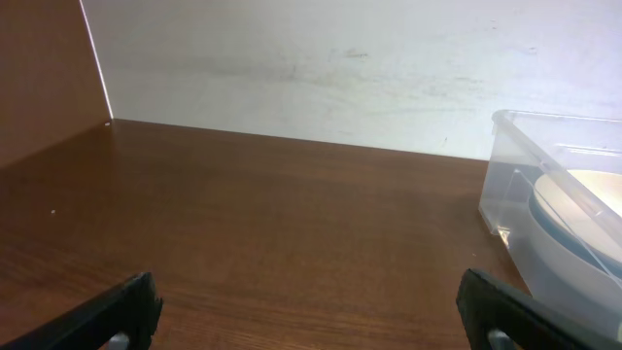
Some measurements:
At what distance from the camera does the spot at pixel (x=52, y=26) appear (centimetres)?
54.6

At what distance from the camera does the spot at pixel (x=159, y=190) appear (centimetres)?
45.8

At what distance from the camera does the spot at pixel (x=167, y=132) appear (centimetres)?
64.0

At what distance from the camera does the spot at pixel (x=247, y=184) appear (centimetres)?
48.3

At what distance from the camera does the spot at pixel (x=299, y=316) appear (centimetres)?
28.8

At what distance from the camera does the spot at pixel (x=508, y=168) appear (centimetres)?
36.3

